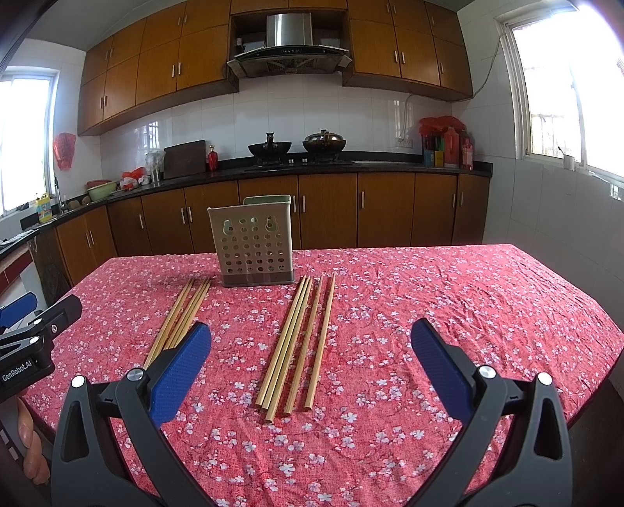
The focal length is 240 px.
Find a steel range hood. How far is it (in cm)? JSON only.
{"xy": [289, 52], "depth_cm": 120.1}
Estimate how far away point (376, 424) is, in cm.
17.3
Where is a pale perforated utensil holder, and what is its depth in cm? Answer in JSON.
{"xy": [252, 233], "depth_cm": 37.4}
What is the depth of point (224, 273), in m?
0.403
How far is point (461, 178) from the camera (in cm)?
148.8
